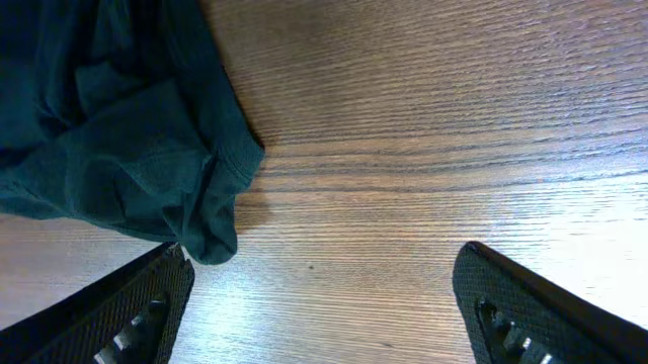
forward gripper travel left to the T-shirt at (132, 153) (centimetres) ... 8.8
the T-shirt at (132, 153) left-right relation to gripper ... left
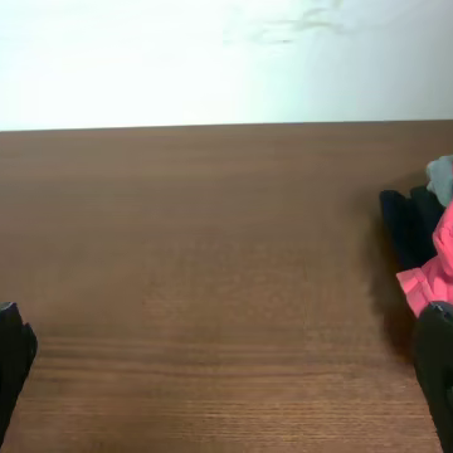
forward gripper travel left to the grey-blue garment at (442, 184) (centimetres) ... 26.5
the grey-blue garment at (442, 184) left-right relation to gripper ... right
